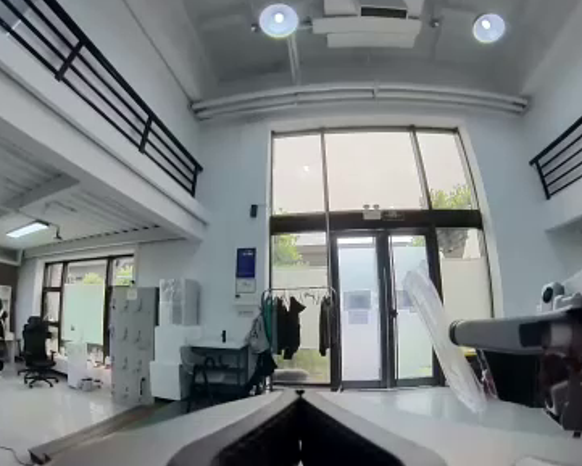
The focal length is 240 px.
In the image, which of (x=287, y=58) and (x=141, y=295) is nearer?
(x=141, y=295)

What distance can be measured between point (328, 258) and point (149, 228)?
3019 millimetres

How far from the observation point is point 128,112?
2.501 meters

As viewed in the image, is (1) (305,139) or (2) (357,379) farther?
(1) (305,139)

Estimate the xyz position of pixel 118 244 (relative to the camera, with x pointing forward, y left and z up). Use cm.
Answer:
(389.7, 311.7, -11.7)

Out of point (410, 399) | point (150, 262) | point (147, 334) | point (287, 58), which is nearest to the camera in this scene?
point (410, 399)

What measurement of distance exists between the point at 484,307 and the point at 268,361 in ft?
10.925

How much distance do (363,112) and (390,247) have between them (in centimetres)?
239.5

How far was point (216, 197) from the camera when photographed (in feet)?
12.803

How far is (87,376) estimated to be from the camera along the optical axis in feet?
10.062

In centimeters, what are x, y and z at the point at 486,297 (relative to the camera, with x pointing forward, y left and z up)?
(304.2, -300.9, -89.5)

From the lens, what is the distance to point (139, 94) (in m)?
2.772

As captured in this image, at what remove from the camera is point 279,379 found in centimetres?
317.5

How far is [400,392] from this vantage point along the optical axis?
107.46 inches

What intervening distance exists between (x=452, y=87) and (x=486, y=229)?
2.476 meters

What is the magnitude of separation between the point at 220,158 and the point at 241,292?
92.34 inches

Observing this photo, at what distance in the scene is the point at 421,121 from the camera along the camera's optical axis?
4013 millimetres

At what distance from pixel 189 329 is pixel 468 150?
5.312 m

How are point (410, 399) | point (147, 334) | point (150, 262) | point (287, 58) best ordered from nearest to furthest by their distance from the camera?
point (410, 399) < point (147, 334) < point (150, 262) < point (287, 58)

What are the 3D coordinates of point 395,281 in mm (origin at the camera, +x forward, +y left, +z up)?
(3399, -1568, -693)

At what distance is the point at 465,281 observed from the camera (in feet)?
10.468

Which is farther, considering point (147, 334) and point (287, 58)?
point (287, 58)

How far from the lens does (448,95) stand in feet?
11.778
